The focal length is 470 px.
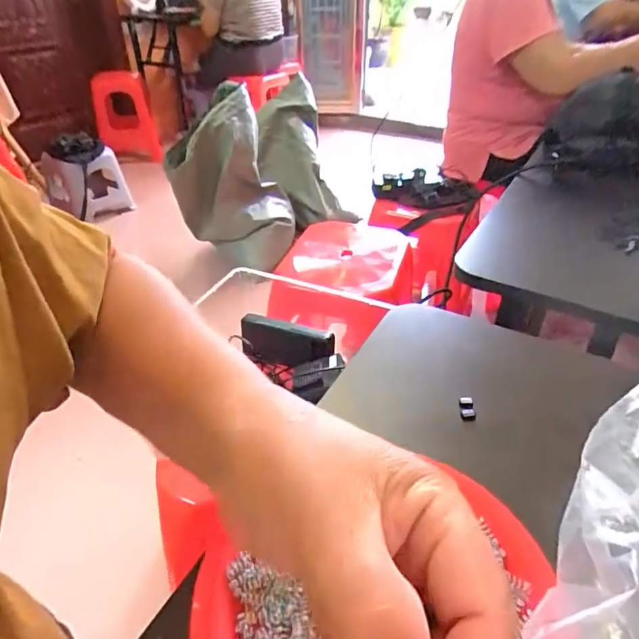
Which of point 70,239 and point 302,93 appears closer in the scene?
point 70,239

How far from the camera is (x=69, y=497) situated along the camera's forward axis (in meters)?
0.51

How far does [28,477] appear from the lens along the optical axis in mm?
501

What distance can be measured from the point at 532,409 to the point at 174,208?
198.8 cm

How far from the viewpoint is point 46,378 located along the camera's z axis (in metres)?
0.24

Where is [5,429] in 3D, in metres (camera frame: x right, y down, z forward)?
(-0.128, 0.045, 0.194)

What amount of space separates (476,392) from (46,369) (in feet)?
1.09

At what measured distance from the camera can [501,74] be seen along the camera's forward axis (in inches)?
49.90

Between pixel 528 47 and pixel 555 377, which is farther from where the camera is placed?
pixel 528 47

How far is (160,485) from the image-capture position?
2.065 feet

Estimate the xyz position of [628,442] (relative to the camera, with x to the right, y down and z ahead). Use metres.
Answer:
(0.190, 0.076, 0.291)

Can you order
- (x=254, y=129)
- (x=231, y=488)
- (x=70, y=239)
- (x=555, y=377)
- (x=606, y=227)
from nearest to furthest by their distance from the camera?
(x=231, y=488) < (x=70, y=239) < (x=555, y=377) < (x=606, y=227) < (x=254, y=129)

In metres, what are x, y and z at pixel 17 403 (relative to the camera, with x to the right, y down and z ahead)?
(-0.129, 0.036, 0.202)

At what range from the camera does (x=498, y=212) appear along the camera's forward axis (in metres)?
0.73

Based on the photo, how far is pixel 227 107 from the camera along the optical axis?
5.279ft

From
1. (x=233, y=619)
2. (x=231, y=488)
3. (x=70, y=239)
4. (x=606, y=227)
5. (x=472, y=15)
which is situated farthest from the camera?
(x=472, y=15)

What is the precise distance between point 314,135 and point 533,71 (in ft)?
3.59

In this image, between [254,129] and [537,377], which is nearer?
[537,377]

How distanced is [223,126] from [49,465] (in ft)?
4.80

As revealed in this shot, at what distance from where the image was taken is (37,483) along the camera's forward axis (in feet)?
1.66

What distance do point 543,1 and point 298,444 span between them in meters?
1.42

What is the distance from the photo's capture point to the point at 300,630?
0.688 ft

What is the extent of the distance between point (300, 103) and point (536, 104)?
107.2cm
